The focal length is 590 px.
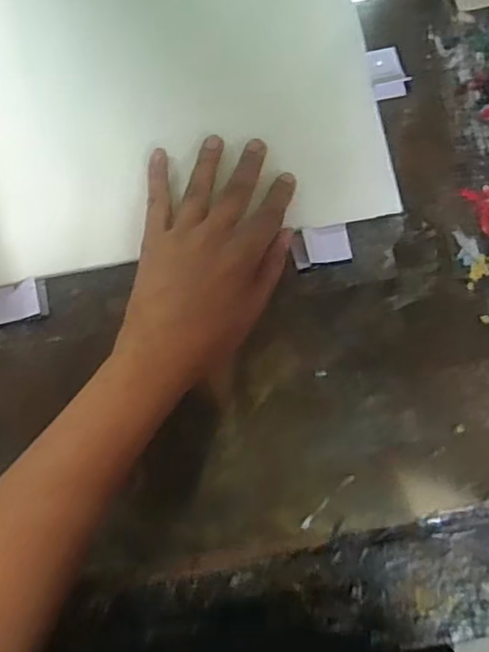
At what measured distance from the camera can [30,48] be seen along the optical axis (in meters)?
0.415

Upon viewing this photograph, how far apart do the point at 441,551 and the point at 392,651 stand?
74 millimetres

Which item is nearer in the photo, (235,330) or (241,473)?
(235,330)

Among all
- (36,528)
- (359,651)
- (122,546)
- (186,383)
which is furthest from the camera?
(122,546)

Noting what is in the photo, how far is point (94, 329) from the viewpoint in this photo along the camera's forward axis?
0.427m

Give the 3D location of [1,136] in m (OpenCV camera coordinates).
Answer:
(-0.176, -0.138, 0.397)

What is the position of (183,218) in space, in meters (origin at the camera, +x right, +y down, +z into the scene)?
(-0.045, -0.077, 0.408)

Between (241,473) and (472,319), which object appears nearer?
(472,319)

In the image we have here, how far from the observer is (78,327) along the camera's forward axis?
0.423 meters

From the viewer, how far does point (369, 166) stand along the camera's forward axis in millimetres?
462

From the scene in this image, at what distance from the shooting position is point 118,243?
16.86 inches

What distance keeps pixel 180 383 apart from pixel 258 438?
0.257m

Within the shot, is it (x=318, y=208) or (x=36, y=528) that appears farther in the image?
(x=318, y=208)

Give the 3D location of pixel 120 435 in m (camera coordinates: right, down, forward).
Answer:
(-0.079, 0.066, 0.364)

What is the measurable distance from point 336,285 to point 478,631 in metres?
0.252

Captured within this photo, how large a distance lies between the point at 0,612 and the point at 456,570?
1.007 feet

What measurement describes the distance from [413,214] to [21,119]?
30.0cm

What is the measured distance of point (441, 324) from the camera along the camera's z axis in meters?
0.460

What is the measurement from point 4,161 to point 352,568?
0.377 m

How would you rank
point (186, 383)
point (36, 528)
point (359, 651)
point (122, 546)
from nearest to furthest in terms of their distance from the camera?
point (36, 528) < point (186, 383) < point (359, 651) < point (122, 546)

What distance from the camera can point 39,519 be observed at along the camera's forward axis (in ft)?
1.094

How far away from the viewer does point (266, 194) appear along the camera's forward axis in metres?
0.429

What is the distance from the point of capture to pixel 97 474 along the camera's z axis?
13.93 inches
